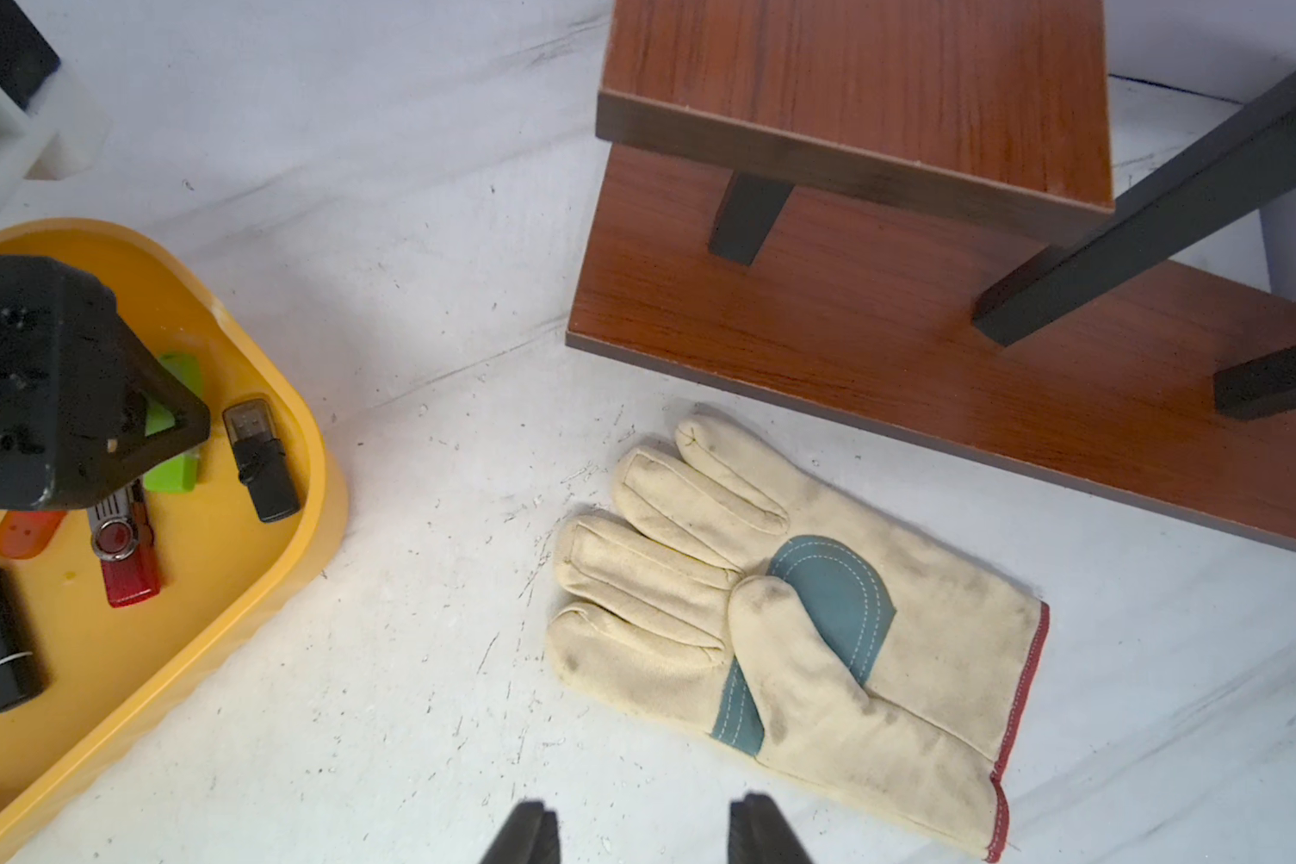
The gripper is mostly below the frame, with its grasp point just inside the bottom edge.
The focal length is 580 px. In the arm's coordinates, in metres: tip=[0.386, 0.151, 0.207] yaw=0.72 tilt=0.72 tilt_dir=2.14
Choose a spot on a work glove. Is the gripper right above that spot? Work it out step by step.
Work glove: pixel (853, 638)
Spot straight below the gripper: (592, 715)
Error right in the image ≈ 0.132 m
Error up in the image ≈ 0.035 m
Image right, in the arm's axes = (cos(yaw), sin(yaw)) = (cos(0.72), sin(0.72)) = (0.752, 0.659)
Image up, in the arm's axes = (-sin(yaw), cos(yaw)) = (-0.659, 0.752)
Move = error right × image right + error up × image up = 0.132 × (0.752, 0.659) + 0.035 × (-0.659, 0.752) = (0.076, 0.113) m
Goal = tip + move = (0.386, 0.151) + (0.076, 0.113) = (0.462, 0.264) m
Distance to move = √(0.076² + 0.113²) = 0.136 m
Lined up (within 0.02 m)? 0.136 ≥ 0.02, so no
